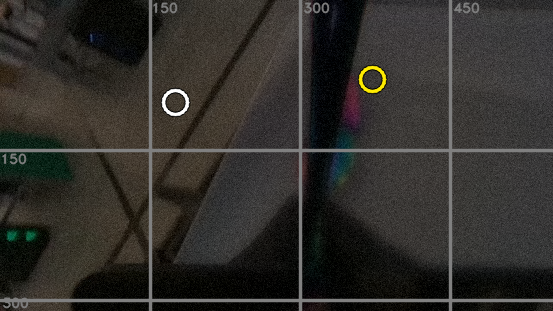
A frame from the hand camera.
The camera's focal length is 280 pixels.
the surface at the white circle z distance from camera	188.6 centimeters
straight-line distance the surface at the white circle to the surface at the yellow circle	186.6 centimeters
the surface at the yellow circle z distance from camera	21.7 centimeters
